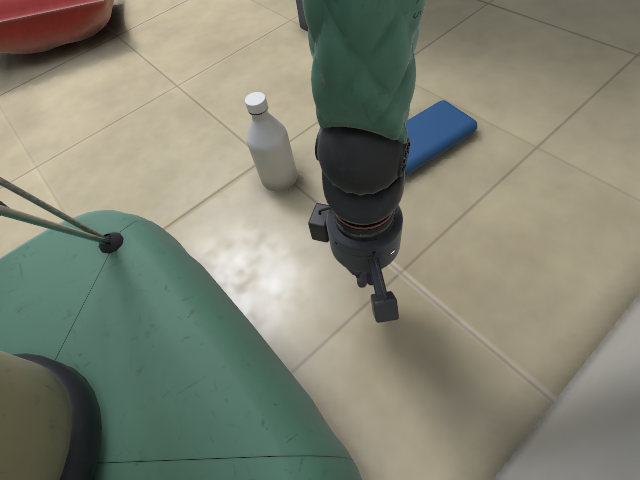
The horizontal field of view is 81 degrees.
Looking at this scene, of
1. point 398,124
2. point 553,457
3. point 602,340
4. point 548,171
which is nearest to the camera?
point 398,124

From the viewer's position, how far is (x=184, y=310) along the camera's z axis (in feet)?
1.221

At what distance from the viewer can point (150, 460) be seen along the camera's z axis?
30.4 cm

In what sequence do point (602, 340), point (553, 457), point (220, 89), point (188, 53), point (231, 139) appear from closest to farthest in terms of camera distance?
point (553, 457), point (602, 340), point (231, 139), point (220, 89), point (188, 53)

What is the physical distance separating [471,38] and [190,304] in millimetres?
880

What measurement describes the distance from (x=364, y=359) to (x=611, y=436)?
0.297m

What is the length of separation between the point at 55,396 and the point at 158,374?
0.250ft

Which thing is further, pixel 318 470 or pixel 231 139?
pixel 231 139

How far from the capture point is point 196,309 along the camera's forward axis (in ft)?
1.240

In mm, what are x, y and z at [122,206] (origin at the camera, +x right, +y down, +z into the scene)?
(-381, -65, 728)

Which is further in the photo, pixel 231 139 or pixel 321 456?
pixel 231 139

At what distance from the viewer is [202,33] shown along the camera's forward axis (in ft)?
3.407

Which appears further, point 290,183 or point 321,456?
point 290,183

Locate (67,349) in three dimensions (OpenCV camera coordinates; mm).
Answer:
(-244, 106, 364)

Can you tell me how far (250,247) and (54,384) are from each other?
36.6 centimetres

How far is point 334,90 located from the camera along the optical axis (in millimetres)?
251

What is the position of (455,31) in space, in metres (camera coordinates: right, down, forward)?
(0.325, -0.500, 0.905)

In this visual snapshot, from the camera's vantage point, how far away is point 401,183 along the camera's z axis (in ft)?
1.091

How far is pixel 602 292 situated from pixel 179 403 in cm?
56.2

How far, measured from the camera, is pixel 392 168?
0.990 feet

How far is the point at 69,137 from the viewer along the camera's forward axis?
33.93 inches

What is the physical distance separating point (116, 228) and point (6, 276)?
12.6 centimetres

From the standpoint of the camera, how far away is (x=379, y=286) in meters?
0.392
